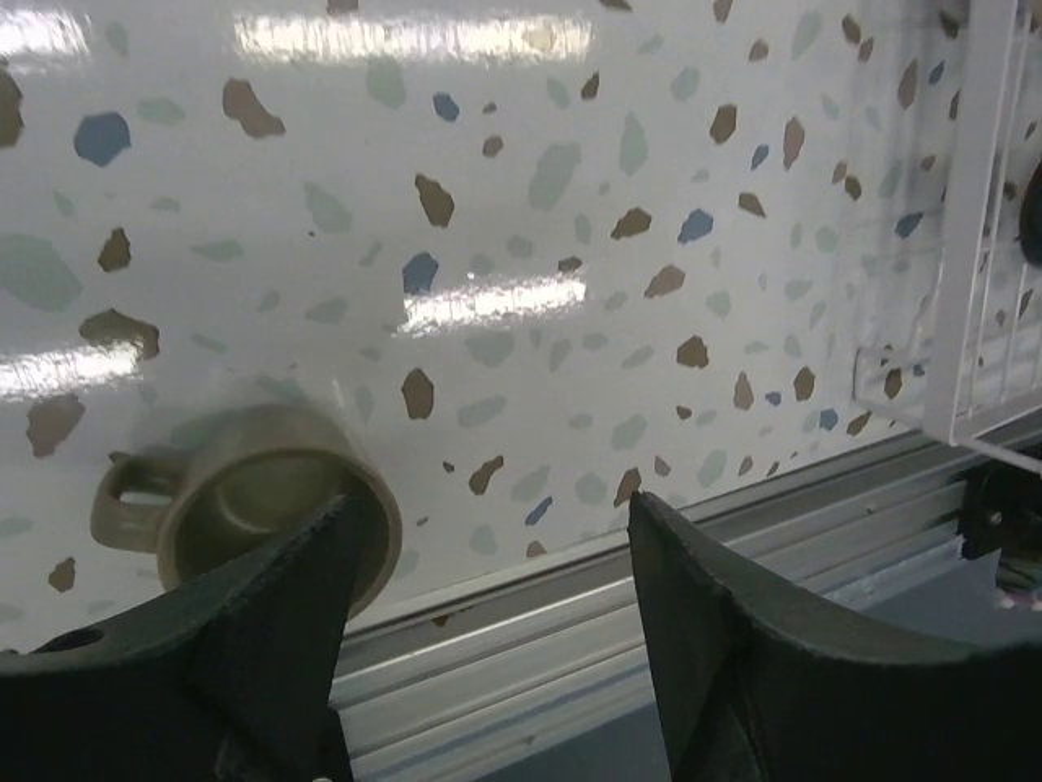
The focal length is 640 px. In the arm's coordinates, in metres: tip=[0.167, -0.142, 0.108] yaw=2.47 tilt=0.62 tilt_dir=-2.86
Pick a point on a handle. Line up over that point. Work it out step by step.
Handle: at (121, 525)
Spot straight below the gripper: (400, 374)
Gap right in the picture ≈ -0.088 m
Gap up in the picture ≈ -0.018 m
Picture right, in the arm's axes = (cos(yaw), sin(yaw)) = (cos(2.47), sin(2.47)) = (-0.783, 0.622)
Picture up, in the arm's axes = (-sin(yaw), cos(yaw)) = (-0.622, -0.783)
Move = gap right × picture right + gap up × picture up = -0.088 × (-0.783, 0.622) + (-0.018) × (-0.622, -0.783) = (0.080, -0.041) m
Target = tip + move = (0.167, -0.142) + (0.080, -0.041) = (0.247, -0.183) m
Distance to move = √(0.080² + (-0.041)²) = 0.090 m
Lined up before the move (within 0.02 m)? 0.090 ≥ 0.02, so no
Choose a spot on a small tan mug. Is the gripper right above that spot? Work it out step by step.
Small tan mug: at (298, 447)
Spot straight below the gripper: (400, 374)
Gap right in the picture ≈ -0.040 m
Gap up in the picture ≈ -0.003 m
Picture right, in the arm's axes = (cos(yaw), sin(yaw)) = (cos(2.47), sin(2.47)) = (-0.783, 0.622)
Picture up, in the arm's axes = (-sin(yaw), cos(yaw)) = (-0.622, -0.783)
Move = gap right × picture right + gap up × picture up = -0.040 × (-0.783, 0.622) + (-0.003) × (-0.622, -0.783) = (0.033, -0.023) m
Target = tip + move = (0.167, -0.142) + (0.033, -0.023) = (0.200, -0.165) m
Distance to move = √(0.033² + (-0.023)²) = 0.040 m
Lined up (within 0.02 m)? 0.040 ≥ 0.02, so no
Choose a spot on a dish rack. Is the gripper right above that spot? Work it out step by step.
Dish rack: at (982, 378)
Spot straight below the gripper: (400, 374)
Gap right in the picture ≈ 0.363 m
Gap up in the picture ≈ -0.046 m
Picture right, in the arm's axes = (cos(yaw), sin(yaw)) = (cos(2.47), sin(2.47)) = (-0.783, 0.622)
Picture up, in the arm's axes = (-sin(yaw), cos(yaw)) = (-0.622, -0.783)
Move = gap right × picture right + gap up × picture up = 0.363 × (-0.783, 0.622) + (-0.046) × (-0.622, -0.783) = (-0.256, 0.262) m
Target = tip + move = (0.167, -0.142) + (-0.256, 0.262) = (-0.089, 0.120) m
Distance to move = √((-0.256)² + 0.262²) = 0.366 m
Lined up (within 0.02 m)? 0.366 ≥ 0.02, so no
